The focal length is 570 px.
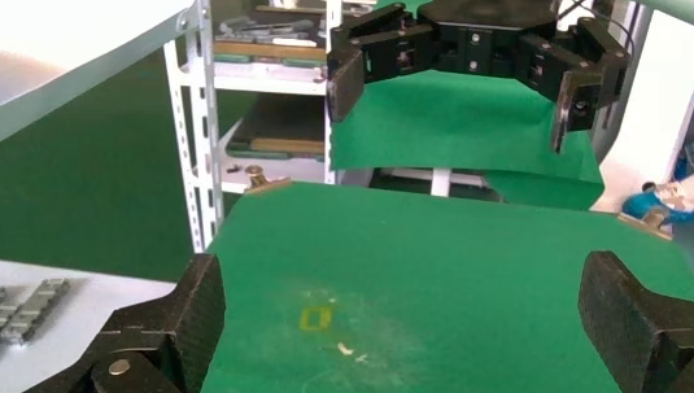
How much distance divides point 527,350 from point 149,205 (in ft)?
6.35

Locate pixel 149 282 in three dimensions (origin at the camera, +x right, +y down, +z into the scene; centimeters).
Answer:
(-28.2, 12.3, 80.8)

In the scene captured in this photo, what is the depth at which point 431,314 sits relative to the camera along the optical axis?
59.9 centimetres

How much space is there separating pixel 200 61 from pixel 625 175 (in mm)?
1706

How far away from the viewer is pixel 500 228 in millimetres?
743

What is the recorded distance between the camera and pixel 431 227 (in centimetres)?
74.0

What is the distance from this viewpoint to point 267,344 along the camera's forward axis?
0.55 metres

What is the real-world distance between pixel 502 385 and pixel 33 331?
569mm

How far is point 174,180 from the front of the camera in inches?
94.80

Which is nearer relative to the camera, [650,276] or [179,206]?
[650,276]

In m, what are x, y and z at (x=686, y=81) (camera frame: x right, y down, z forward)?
(1.042, -0.354, 1.721)

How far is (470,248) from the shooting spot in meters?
0.71

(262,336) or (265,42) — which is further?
(265,42)

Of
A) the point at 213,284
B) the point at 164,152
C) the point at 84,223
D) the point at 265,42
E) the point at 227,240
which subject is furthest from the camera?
the point at 164,152

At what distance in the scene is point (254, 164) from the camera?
1890 millimetres

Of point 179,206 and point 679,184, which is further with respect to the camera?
point 179,206

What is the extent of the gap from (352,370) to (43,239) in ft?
6.11

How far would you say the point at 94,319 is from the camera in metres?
0.73

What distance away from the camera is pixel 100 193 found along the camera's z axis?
2.30 m

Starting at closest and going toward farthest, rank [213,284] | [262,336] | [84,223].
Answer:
[213,284] → [262,336] → [84,223]

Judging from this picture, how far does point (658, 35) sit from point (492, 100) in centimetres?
73.9

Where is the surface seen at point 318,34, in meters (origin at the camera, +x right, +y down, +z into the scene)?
(-0.087, -0.495, 1.770)

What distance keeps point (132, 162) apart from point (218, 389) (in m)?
2.21
